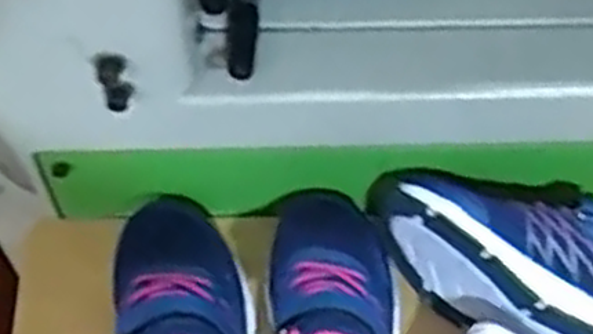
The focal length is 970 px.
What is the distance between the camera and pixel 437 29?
1.833 ft

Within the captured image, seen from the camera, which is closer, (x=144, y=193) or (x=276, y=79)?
(x=276, y=79)

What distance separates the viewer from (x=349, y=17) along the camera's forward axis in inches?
21.97

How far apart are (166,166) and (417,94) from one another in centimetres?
16.5

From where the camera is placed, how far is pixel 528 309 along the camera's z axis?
0.548 meters

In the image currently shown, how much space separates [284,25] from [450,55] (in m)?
0.095

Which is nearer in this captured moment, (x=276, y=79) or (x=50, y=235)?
(x=276, y=79)

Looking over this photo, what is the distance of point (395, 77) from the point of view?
542mm

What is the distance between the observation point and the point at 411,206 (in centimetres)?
55.7

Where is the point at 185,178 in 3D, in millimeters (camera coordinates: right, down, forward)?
(-69, 7, 607)

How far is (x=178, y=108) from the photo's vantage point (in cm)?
52.5

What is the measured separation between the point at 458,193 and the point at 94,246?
0.234m

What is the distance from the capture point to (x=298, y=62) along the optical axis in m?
0.540

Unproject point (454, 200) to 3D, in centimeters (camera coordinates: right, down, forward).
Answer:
(9.0, 1.9, 55.4)

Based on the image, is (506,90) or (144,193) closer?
(506,90)

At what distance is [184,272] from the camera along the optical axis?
0.568 meters

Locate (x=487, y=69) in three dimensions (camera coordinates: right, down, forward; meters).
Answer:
(0.107, -0.054, 0.546)

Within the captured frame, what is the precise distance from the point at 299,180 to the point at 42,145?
6.24 inches

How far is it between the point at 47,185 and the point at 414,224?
0.730ft

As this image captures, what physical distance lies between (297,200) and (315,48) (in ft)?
0.365

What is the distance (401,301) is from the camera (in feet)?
1.946
